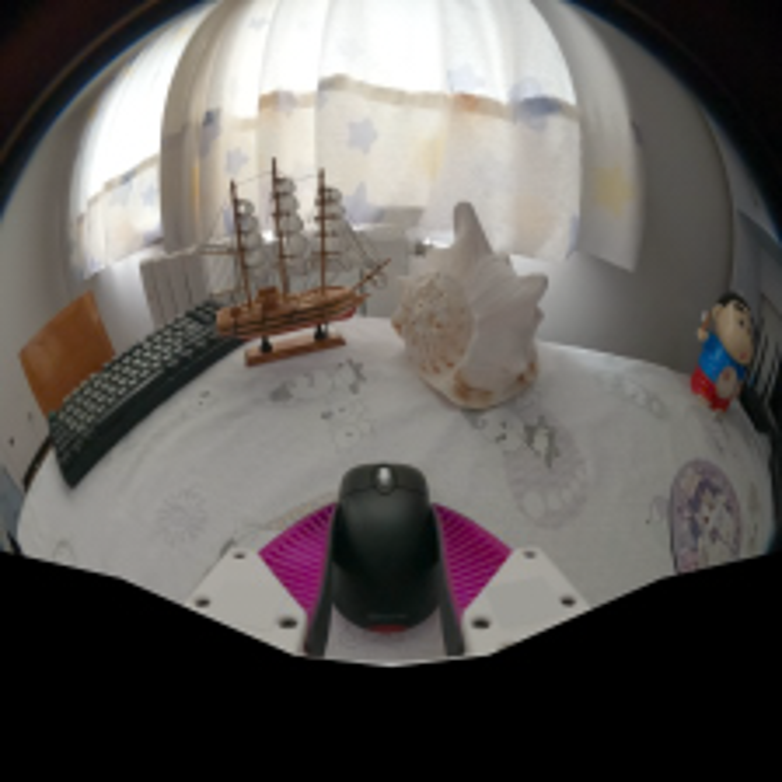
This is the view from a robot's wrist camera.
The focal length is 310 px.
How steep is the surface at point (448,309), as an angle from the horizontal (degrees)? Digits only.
67
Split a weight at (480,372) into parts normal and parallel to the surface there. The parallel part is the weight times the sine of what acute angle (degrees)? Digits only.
79
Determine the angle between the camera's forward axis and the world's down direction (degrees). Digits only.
52
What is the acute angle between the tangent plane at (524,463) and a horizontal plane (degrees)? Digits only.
0
